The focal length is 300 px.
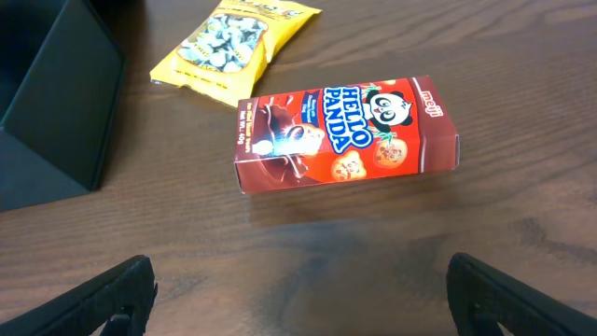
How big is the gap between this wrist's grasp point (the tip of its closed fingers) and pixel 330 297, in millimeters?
98

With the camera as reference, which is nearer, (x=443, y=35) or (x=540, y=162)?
(x=540, y=162)

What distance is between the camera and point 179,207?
226 millimetres

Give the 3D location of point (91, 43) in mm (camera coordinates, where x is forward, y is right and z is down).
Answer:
(282, -192, -116)

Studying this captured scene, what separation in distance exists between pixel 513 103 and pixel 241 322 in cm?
25.9

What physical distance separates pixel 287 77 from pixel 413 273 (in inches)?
7.90

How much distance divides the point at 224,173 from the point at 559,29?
332mm

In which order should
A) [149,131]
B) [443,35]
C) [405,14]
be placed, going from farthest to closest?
[405,14] → [443,35] → [149,131]

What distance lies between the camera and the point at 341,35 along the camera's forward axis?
315 mm

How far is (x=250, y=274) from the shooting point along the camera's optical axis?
0.633ft

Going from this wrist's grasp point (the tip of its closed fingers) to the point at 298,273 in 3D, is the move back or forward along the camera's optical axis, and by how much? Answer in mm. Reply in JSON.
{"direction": "forward", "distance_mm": 95}

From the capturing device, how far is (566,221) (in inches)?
7.30

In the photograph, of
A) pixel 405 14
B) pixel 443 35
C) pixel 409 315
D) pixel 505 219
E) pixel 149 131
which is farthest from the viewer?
pixel 405 14

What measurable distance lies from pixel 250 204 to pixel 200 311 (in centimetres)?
7.5

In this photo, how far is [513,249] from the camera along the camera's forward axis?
0.181 m

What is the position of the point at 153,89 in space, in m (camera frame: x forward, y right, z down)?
(0.306, -0.145, -0.079)

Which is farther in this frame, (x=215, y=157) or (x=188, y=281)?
(x=215, y=157)

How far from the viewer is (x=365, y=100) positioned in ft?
0.678

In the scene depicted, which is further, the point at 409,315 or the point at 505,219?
the point at 505,219

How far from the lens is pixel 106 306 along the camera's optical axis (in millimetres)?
72

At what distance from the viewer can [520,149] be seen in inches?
8.51

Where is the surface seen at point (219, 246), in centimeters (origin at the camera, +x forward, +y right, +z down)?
(20.5, -5.2, 5.4)

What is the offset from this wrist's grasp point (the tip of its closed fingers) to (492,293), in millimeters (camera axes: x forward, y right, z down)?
(-22, 48, -4)

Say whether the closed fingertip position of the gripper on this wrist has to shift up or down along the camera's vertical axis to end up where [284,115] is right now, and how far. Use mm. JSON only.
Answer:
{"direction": "up", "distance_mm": 70}

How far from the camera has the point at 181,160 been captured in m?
0.251

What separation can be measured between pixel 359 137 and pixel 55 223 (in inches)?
9.40

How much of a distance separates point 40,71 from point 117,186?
0.315ft
